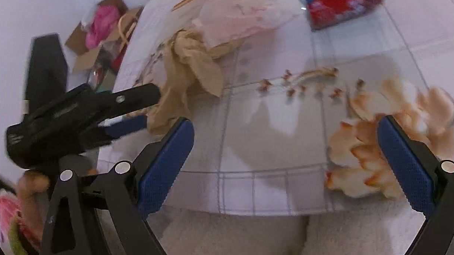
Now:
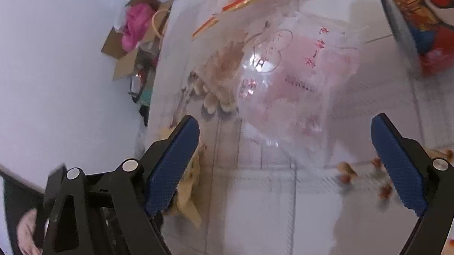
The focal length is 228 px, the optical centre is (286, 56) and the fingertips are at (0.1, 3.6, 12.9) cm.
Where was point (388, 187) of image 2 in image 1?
[292, 90]
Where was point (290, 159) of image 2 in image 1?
[227, 82]
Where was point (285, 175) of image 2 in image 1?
[224, 92]
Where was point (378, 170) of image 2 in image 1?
[285, 81]
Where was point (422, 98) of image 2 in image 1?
[317, 42]
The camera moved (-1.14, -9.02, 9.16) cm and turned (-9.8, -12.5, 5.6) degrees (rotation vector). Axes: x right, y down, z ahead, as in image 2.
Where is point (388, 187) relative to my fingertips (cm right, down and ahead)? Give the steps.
Match in image 1: (292, 90)
Lens distortion: too large to triangulate
Depth ≈ 11.5 cm
Right of the camera ≈ 6.4 cm
Down from the camera ≈ 8.2 cm
From the fingertips = (right, down, depth) - fingertips = (6.4, 8.2, 11.5) - (0.1, 3.6, 12.9) = (6.3, 4.6, -1.4) cm
Is that point where the fingertips would close? no
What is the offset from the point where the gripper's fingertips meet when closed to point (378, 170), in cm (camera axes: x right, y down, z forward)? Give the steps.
Match in image 1: (285, 81)
Lens distortion: too large to triangulate
Depth ≈ 12.6 cm
Right of the camera ≈ 6.0 cm
Down from the camera ≈ 7.4 cm
From the fingertips = (right, down, depth) - fingertips = (6.0, 7.4, 12.6) - (0.1, 3.6, 12.9) = (5.9, 3.8, -0.3) cm
Is that point where the fingertips would close? no
